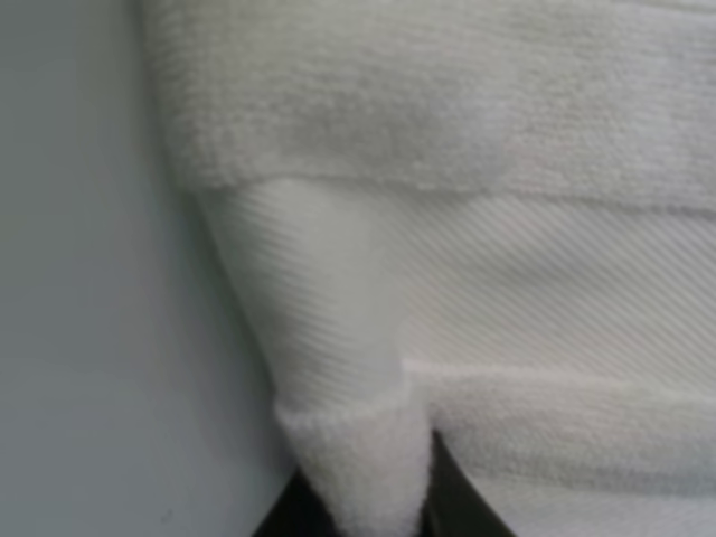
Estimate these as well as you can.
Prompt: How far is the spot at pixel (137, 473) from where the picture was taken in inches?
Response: 4.4in

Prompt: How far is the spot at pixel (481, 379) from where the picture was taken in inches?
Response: 4.1in

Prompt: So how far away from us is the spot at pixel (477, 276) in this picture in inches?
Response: 4.0in

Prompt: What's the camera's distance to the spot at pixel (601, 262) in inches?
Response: 4.0in

